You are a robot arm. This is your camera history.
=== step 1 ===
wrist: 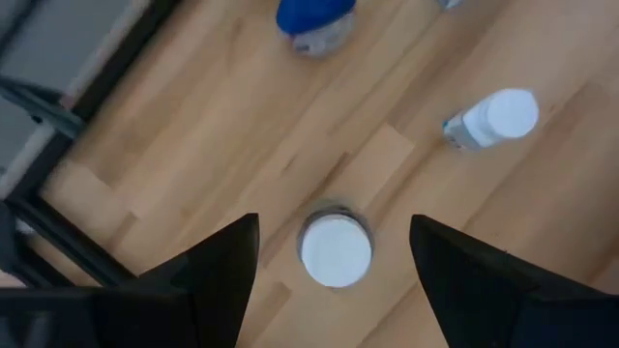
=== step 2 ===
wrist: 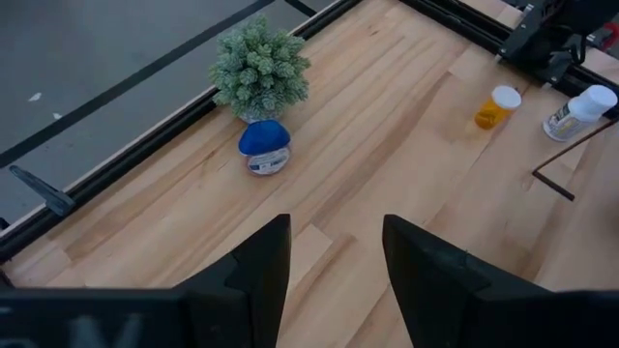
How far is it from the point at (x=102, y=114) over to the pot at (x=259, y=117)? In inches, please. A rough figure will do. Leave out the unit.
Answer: 57
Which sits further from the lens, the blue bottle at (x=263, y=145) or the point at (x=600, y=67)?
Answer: point at (x=600, y=67)
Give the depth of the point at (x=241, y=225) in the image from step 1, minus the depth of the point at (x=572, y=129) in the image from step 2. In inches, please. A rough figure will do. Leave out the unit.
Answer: -17
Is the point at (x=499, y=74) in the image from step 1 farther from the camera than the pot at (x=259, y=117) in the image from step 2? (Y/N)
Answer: N
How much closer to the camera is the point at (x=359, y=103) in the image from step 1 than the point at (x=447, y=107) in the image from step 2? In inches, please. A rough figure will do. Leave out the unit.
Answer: 9
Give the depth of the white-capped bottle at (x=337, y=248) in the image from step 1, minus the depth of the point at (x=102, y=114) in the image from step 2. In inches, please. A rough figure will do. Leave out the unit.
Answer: -51
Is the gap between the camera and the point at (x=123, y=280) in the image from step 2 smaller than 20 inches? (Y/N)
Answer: Y
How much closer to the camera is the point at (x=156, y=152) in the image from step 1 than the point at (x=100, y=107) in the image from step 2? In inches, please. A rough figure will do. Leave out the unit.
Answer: 47
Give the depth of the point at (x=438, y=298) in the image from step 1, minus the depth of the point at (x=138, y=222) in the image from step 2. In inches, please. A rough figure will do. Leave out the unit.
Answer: -13
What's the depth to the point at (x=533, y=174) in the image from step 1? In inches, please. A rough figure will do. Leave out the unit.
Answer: 13
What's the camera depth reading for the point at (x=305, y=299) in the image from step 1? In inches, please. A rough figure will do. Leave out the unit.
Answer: 14
